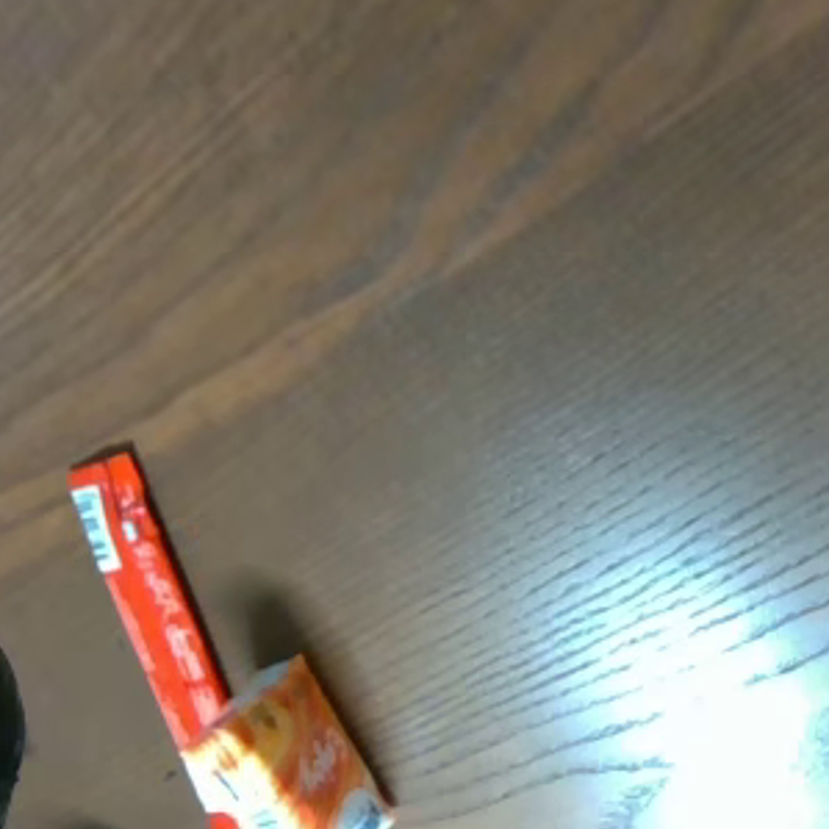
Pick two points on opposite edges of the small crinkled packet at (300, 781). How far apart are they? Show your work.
Real span ≈ 5.0 cm
Opposite edges: (233, 820), (356, 751)
Span in the image = √((356 − 233)² + (820 − 751)²) = 141 px
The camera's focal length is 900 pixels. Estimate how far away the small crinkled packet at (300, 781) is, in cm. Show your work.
Depth = focal length × real span ÷ span in the image = 900 × 5.0 ÷ 141 = 31.9 cm
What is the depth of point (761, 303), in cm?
26.2
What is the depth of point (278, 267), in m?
0.30
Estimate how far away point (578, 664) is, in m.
0.31
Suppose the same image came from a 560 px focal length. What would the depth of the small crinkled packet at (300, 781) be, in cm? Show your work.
Depth = focal length × real span ÷ span in the image = 560 × 5.0 ÷ 141 = 19.9 cm
